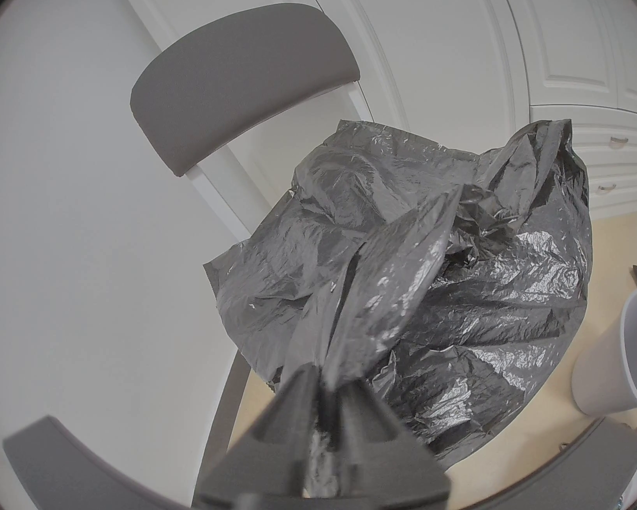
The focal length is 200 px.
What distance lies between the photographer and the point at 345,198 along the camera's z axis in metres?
0.203

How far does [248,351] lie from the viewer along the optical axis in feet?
0.492

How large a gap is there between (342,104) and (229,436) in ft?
3.375

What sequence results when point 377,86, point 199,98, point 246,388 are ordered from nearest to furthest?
point 199,98 < point 377,86 < point 246,388

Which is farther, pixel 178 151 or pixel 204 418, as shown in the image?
pixel 204 418

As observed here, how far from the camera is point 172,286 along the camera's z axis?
18.52 inches

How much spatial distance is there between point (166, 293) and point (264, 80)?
1.728 ft

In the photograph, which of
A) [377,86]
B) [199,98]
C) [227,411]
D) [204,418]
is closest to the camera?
[199,98]

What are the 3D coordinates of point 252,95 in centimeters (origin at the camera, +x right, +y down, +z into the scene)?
(-10.2, -24.6, 25.6)

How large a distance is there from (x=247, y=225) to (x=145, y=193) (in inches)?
12.12

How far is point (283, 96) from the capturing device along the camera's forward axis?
27.5cm

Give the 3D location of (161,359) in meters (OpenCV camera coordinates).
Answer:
(-0.428, 0.279, 0.423)

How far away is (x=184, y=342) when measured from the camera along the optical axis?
1.667 ft

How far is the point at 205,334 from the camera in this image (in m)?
0.579

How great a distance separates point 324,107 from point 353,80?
0.314 ft

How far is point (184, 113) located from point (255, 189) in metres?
0.377

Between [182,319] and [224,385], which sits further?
[224,385]

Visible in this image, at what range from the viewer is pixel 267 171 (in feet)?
1.874

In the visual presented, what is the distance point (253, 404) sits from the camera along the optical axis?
0.592m

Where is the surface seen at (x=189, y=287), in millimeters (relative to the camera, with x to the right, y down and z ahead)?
(-390, 96, 541)

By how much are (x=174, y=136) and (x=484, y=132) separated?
637 millimetres

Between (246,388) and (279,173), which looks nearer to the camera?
(279,173)

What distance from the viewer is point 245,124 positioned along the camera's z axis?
0.271 metres
